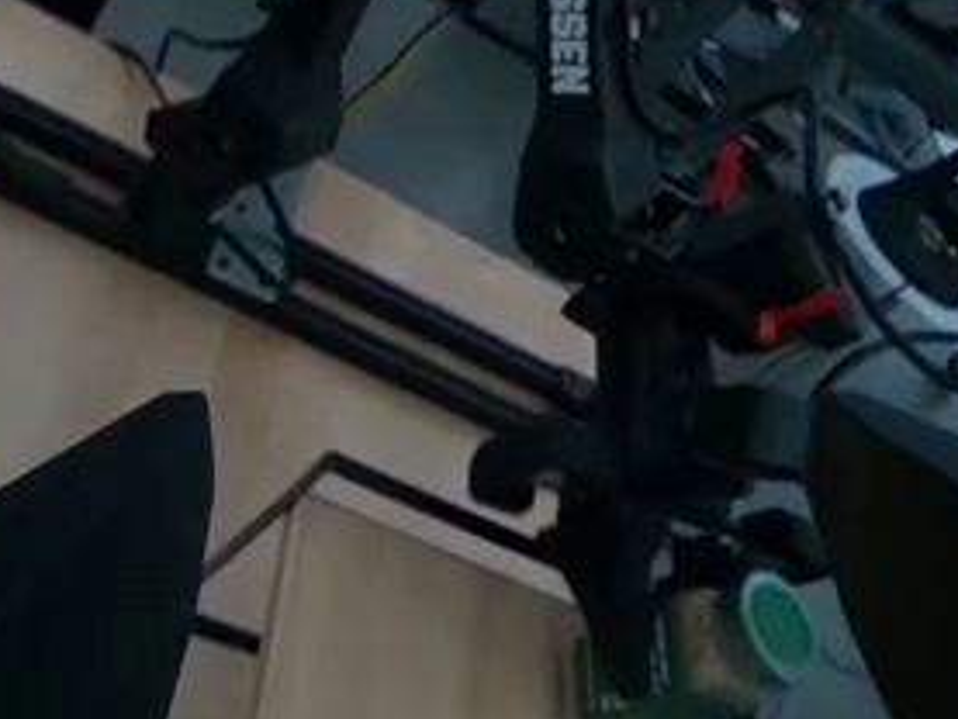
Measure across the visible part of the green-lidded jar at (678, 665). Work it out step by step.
Physical size ~ 11.3 cm
Edges: (568, 702), (811, 621)
Size in pixels = sqrt((811 - 568)**2 + (702 - 621)**2) = 256 px
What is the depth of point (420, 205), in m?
2.249
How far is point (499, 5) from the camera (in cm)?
296.5
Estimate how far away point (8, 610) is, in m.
0.065
